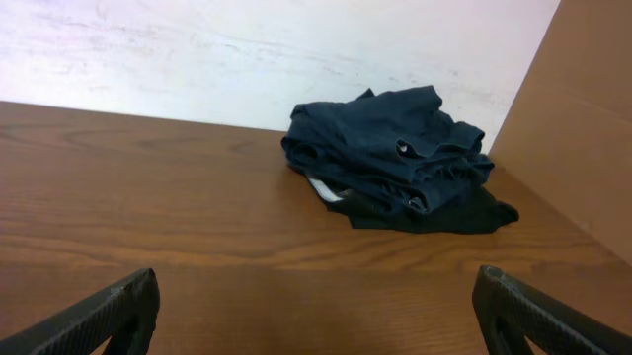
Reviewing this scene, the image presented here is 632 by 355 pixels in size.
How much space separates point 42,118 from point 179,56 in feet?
0.767

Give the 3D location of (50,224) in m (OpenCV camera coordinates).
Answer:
(-0.266, 0.049, 0.322)

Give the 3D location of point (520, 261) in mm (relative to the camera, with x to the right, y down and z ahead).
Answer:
(270, 111, 412)

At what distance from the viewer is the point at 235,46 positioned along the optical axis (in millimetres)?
541

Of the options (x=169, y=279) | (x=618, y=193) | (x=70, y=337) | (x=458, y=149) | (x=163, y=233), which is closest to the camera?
(x=70, y=337)

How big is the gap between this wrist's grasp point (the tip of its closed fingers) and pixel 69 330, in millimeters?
58

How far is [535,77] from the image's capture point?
61.5cm

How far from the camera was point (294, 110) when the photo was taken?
1.697ft

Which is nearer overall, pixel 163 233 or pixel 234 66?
pixel 163 233

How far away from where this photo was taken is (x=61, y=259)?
289 millimetres

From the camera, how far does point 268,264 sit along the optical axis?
330 mm

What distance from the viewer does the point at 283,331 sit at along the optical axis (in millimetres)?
269

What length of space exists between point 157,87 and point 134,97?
4.5 centimetres

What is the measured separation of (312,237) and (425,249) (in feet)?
0.467

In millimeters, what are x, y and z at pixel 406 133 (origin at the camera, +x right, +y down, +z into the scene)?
(141, -64, 484)

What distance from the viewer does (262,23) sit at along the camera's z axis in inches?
20.81

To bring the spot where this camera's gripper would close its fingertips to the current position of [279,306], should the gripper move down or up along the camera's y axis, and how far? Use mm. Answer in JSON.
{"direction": "down", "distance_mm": 84}

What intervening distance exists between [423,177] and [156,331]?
31.3 cm

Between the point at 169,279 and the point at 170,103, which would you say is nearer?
the point at 169,279

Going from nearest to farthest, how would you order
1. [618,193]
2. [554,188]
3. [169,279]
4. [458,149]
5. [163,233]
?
[169,279] → [163,233] → [458,149] → [618,193] → [554,188]

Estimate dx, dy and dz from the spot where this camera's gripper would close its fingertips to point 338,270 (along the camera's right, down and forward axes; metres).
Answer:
(0.027, 0.066, 0.246)

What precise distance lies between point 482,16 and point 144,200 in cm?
62.7

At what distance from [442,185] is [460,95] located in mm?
322

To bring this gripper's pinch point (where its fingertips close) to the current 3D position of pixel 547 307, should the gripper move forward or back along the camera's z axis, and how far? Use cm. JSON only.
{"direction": "back", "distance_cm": 2.6}

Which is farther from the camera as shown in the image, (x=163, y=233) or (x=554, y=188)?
(x=554, y=188)

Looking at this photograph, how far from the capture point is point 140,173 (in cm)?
42.6

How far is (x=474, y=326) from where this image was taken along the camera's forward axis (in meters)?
0.310
